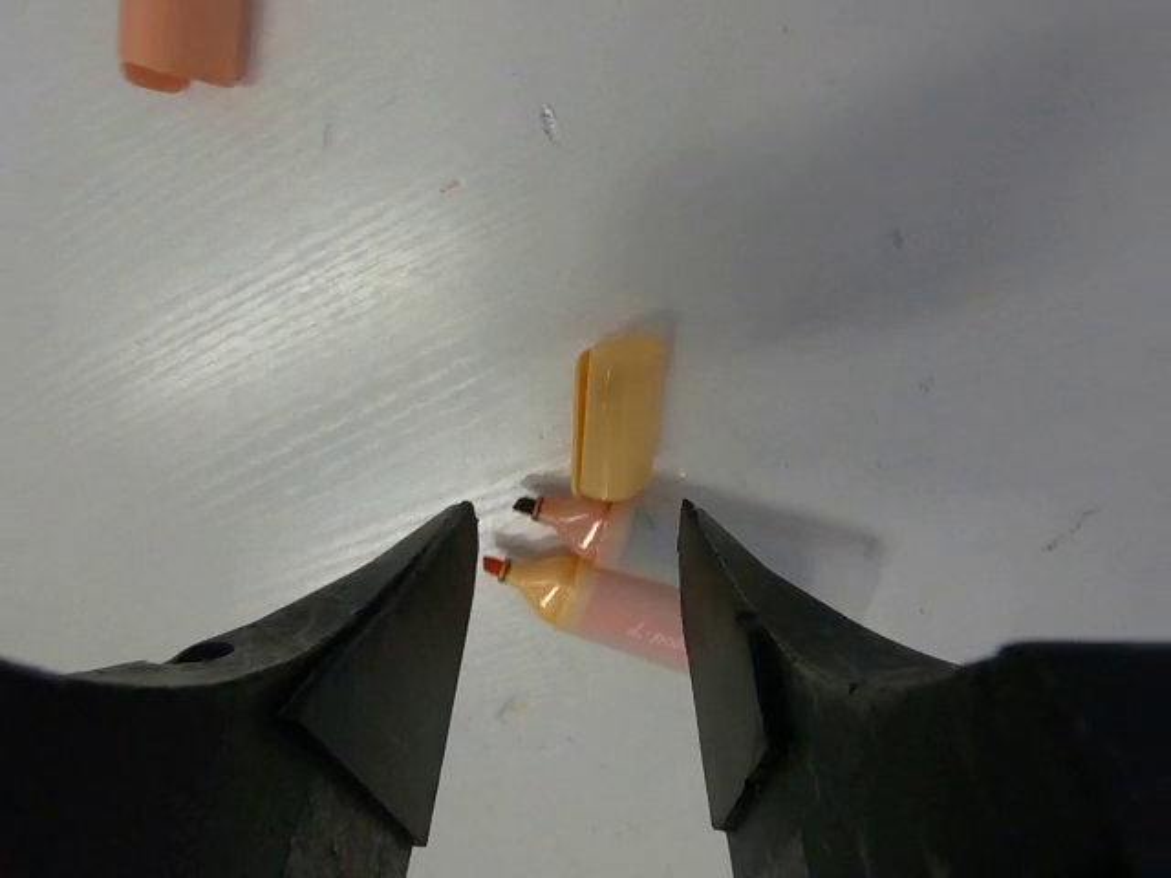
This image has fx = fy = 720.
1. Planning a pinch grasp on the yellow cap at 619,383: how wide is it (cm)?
2.2 cm.
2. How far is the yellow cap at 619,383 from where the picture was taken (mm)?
175 mm.
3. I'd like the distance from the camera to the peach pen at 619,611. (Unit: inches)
8.1 in.
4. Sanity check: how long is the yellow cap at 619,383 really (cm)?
4.2 cm.
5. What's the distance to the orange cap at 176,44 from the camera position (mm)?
151 mm.
